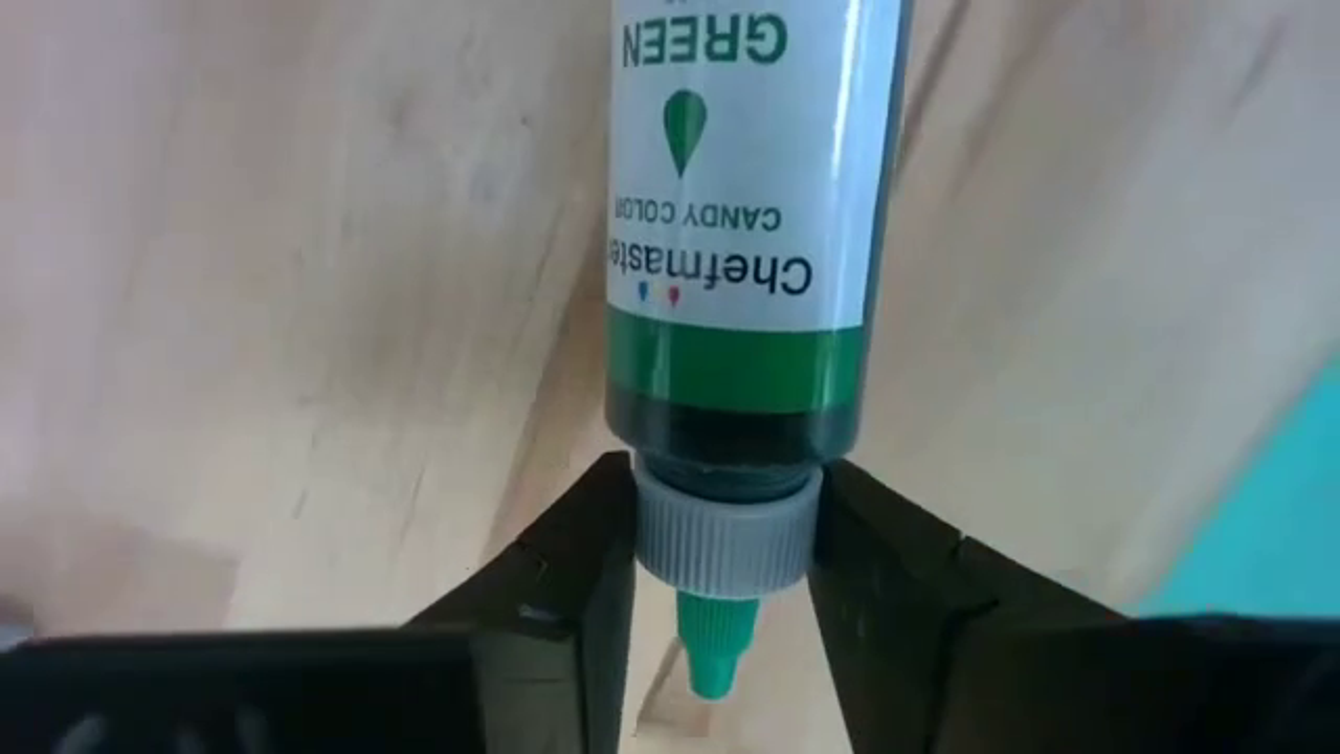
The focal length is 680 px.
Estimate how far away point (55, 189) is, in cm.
10.8
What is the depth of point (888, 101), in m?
0.08
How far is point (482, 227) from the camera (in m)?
0.12
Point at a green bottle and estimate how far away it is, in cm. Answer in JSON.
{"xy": [744, 233], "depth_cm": 7.6}
